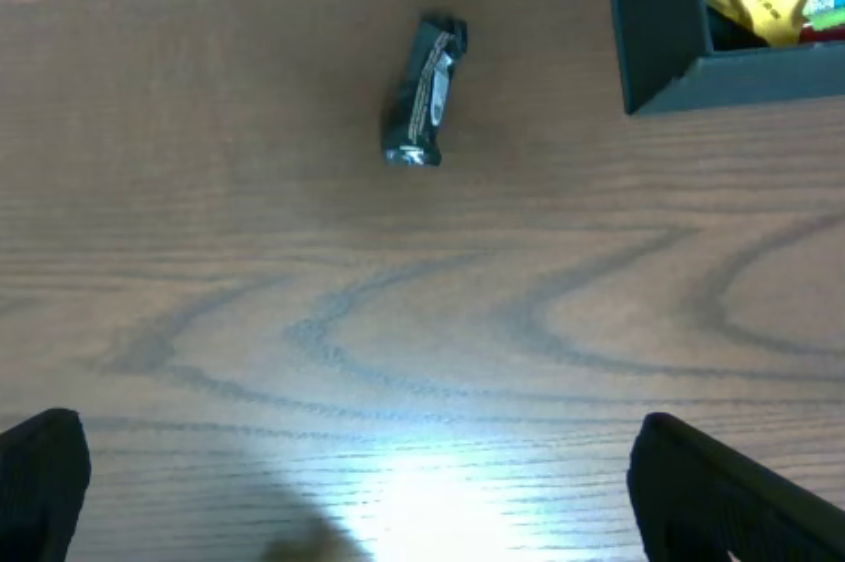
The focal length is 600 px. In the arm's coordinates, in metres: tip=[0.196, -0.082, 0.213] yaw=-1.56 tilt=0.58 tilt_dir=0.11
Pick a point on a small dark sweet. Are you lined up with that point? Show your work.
Small dark sweet: at (440, 42)
Where the gripper would land: (377, 347)
Offset right in the image ≈ 0.032 m
Offset up in the image ≈ 0.158 m
Image right, in the arm's axes = (cos(yaw), sin(yaw)) = (cos(-1.56), sin(-1.56)) = (0.011, -1.000)
Image up, in the arm's axes = (-sin(yaw), cos(yaw)) = (1.000, 0.011)
Move = offset right × image right + offset up × image up = 0.032 × (0.011, -1.000) + 0.158 × (1.000, 0.011) = (0.158, -0.030) m
New position = tip + move = (0.196, -0.082) + (0.158, -0.030) = (0.354, -0.112) m
Length of the move = √(0.158² + (-0.030)²) = 0.161 m
Lined up (within 0.02 m)? 0.161 ≥ 0.02, so no
